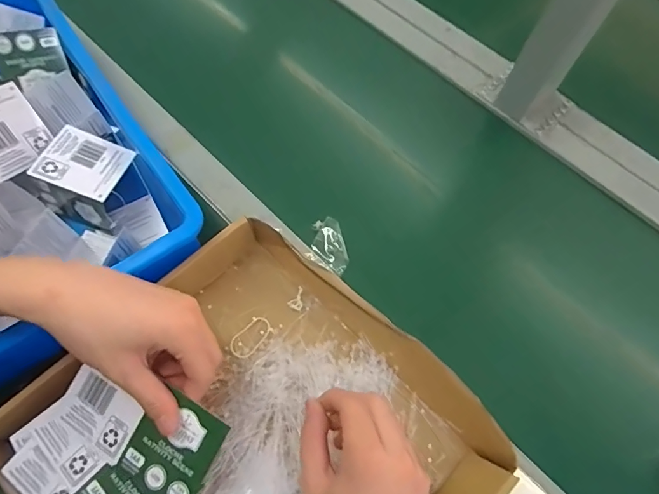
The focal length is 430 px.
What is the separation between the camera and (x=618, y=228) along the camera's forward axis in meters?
0.54

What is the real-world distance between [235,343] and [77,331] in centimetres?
14.9

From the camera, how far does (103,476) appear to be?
0.31 meters

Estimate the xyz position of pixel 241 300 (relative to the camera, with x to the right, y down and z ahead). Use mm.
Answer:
(-85, 52, 421)

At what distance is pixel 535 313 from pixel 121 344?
1.809ft

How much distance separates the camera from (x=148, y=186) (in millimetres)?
440

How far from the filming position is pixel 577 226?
56.8 cm

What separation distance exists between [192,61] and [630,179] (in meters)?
1.91

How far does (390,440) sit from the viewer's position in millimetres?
283

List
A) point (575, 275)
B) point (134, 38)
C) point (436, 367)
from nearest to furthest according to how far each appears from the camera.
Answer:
point (436, 367) → point (575, 275) → point (134, 38)

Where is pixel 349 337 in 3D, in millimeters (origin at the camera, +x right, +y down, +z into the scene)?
(18, 85, 408)

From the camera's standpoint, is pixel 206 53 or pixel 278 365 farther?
pixel 206 53

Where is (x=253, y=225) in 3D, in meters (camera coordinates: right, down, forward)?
(-0.072, -0.021, 0.407)

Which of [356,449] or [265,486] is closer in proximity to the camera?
[356,449]

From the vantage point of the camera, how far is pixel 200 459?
303mm

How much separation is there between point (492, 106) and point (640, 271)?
0.27 meters

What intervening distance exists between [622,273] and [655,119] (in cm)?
27.1

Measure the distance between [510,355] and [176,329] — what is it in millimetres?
528

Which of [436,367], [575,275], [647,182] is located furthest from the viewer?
[575,275]

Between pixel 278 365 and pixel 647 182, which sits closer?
pixel 278 365

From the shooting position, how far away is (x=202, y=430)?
305mm

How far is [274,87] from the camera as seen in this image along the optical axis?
2.03m

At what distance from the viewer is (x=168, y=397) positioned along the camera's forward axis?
0.30 m
